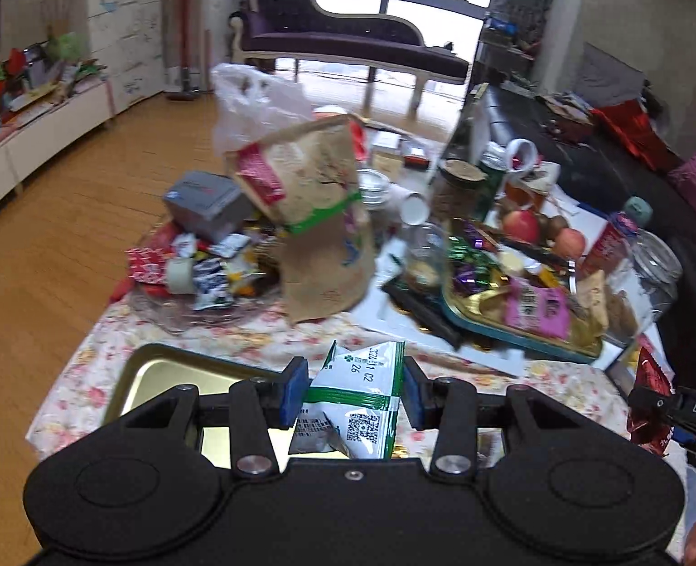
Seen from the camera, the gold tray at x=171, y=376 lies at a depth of 345 millimeters.
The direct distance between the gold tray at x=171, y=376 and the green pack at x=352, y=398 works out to 308 millimeters.
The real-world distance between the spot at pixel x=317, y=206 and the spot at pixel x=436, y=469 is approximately 344 millimeters.
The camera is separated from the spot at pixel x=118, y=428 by 62 millimeters.
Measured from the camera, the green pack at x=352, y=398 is 126 millimeters away.
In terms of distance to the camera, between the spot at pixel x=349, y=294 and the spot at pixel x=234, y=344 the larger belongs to the spot at pixel x=349, y=294.
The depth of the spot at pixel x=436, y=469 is 59 millimeters.
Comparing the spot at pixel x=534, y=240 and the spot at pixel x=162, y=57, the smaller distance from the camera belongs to the spot at pixel x=534, y=240.
